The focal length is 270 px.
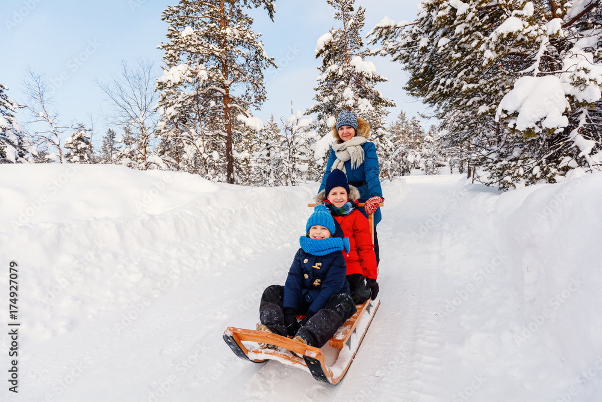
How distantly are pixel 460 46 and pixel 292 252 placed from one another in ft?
19.3

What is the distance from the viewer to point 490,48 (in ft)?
15.2

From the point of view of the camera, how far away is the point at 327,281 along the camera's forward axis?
280 cm

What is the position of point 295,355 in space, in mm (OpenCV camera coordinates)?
(-41, 1220, 2100)

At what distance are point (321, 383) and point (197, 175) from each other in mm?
7960

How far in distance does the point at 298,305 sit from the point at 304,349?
839 mm

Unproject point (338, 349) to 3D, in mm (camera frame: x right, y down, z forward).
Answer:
(356, 1429, 2549)

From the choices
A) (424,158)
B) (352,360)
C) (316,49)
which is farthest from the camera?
(424,158)

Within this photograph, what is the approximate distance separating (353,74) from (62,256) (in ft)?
45.8

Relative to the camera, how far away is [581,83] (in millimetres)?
4246

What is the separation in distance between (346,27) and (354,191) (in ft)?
50.1

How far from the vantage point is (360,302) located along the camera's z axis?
3135 mm

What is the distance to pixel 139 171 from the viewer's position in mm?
7695

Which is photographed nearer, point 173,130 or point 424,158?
point 173,130

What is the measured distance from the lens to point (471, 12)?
5.03 metres

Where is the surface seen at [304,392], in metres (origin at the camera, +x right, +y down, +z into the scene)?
(0.03, 1.57, 2.18)

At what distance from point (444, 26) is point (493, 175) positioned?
13.3 ft

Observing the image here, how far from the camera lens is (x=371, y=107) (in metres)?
13.9

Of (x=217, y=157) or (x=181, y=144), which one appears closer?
(x=217, y=157)

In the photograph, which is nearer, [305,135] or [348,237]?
[348,237]

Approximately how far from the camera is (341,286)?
2801mm

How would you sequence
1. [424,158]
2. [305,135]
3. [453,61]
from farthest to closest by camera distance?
[424,158] → [305,135] → [453,61]

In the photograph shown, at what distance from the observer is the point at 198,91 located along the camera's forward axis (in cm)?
1155
